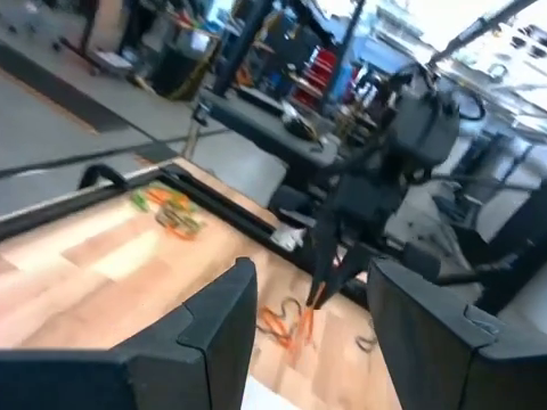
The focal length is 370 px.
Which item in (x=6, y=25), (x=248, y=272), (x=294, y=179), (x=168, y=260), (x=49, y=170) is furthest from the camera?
(x=6, y=25)

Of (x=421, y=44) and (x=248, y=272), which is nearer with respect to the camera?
(x=248, y=272)

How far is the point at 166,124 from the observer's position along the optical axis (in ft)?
12.228

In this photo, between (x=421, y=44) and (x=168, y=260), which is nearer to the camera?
(x=168, y=260)

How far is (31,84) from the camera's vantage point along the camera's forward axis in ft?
9.841

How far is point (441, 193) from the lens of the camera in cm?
500.8

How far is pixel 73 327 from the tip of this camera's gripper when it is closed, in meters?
0.411

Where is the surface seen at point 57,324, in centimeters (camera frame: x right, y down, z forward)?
(-24.3, 13.4, 41.6)

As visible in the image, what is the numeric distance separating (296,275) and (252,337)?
676 mm

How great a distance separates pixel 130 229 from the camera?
624 millimetres

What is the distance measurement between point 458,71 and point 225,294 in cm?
549.7

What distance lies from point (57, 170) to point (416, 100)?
2353 mm

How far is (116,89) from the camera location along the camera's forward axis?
153.17 inches

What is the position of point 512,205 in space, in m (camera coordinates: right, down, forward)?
(2.650, 0.007, 4.024)

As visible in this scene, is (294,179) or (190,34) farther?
(190,34)

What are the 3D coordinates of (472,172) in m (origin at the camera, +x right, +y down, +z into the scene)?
(2.643, -0.431, 4.845)

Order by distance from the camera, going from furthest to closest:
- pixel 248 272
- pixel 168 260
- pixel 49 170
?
pixel 49 170
pixel 168 260
pixel 248 272

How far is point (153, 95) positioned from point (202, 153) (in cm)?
142.7

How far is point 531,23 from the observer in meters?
4.259

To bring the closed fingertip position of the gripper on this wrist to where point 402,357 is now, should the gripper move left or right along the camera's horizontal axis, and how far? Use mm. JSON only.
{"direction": "right", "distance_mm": 17}

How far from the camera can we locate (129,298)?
496 millimetres

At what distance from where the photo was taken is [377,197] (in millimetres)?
371

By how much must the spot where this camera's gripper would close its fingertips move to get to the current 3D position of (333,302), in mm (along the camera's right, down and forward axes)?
(109, 177, 634)

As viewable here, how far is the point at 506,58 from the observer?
4.455 metres

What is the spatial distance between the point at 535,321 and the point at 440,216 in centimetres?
160.8

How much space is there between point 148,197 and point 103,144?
2.296 meters

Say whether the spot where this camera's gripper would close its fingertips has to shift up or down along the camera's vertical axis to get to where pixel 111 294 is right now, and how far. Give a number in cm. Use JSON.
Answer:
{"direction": "down", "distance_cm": 9.8}
